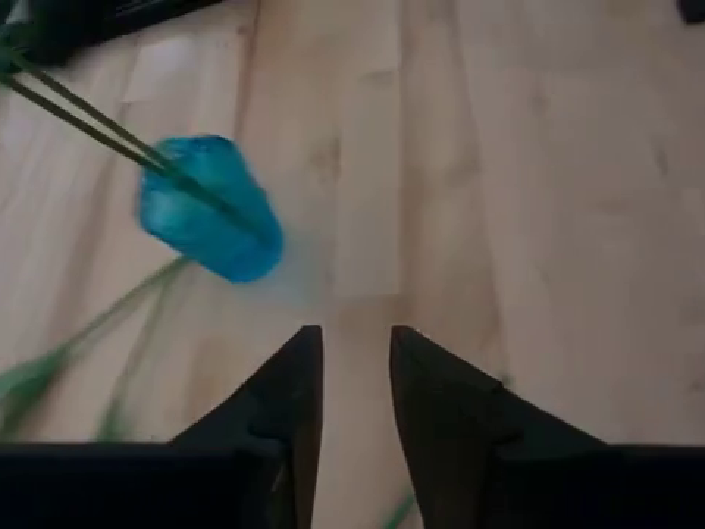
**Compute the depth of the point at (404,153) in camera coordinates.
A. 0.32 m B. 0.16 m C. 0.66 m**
A.

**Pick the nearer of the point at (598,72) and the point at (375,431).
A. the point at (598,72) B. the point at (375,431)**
B.

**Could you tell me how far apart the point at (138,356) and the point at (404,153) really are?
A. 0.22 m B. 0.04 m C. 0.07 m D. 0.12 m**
A.

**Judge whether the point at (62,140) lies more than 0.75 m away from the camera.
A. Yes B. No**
B.

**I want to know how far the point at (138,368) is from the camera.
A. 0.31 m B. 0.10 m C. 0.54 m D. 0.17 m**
A.

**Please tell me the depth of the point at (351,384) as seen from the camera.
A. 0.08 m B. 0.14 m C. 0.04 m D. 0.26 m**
D.

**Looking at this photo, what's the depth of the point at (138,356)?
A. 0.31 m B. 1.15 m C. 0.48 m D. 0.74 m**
A.

